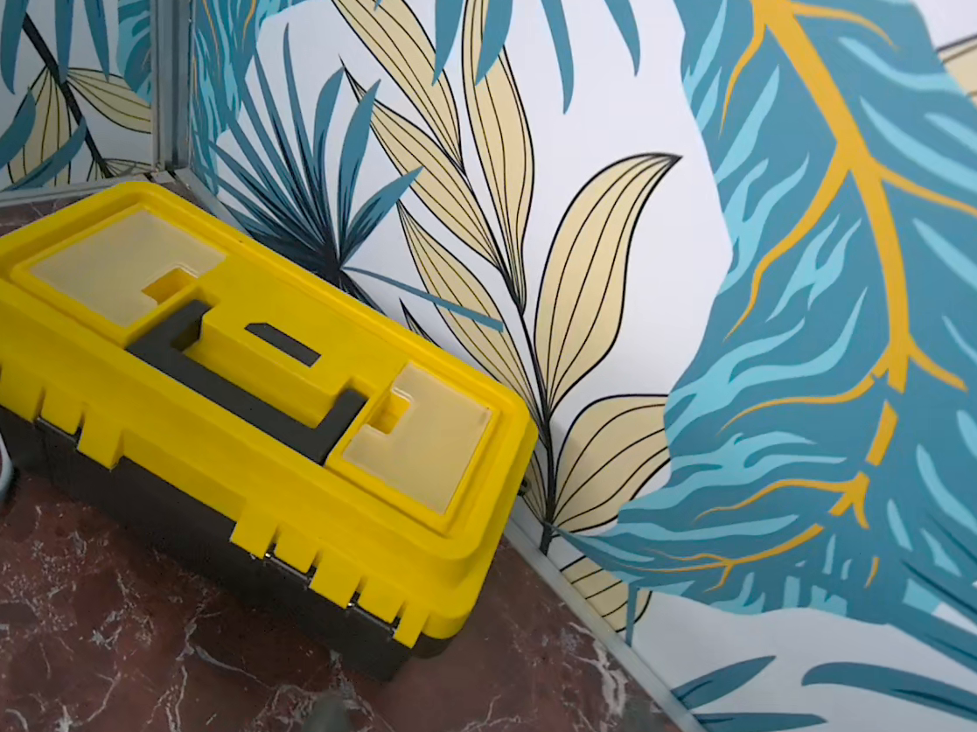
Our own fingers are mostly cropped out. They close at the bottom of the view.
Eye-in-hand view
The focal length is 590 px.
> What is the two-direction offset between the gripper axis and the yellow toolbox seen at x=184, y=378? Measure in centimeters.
left 17.4 cm, then down 5.6 cm
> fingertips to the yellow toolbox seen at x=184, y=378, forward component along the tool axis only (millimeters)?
roughly 243 mm
